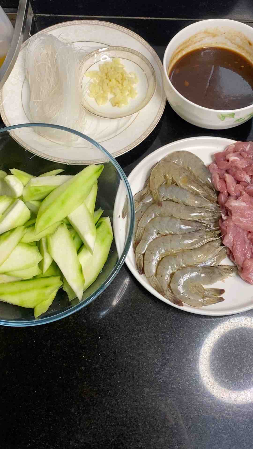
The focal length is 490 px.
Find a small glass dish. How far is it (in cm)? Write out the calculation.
Pixel: (130, 66)
Endpoints: (83, 91), (153, 71)
Size in pixels = √((153 − 83)² + (91 − 71)²) = 73 px
True size ≈ 9.5 cm
Distance = focal length × true size / size in pixels = 490 × 9.5 / 73 = 63.8 cm
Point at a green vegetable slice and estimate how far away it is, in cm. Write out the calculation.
Pixel: (95, 258)
Endpoints: (71, 300), (109, 218)
Size in pixels = √((109 − 71)² + (300 − 218)²) = 90 px
True size ≈ 10.1 cm
Distance = focal length × true size / size in pixels = 490 × 10.1 / 90 = 55.0 cm
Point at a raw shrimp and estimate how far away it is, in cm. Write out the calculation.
Pixel: (176, 213)
Endpoints: (139, 222), (220, 212)
Size in pixels = √((220 − 139)² + (222 − 212)²) = 82 px
True size ≈ 9.9 cm
Distance = focal length × true size / size in pixels = 490 × 9.9 / 82 = 59.2 cm
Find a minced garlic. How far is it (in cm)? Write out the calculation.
Pixel: (112, 84)
Endpoints: (85, 75), (136, 91)
Size in pixels = √((136 − 85)² + (91 − 75)²) = 53 px
True size ≈ 6.9 cm
Distance = focal length × true size / size in pixels = 490 × 6.9 / 53 = 63.8 cm
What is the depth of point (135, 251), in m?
0.583
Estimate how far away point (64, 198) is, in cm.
51.5
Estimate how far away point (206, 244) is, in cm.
58.5
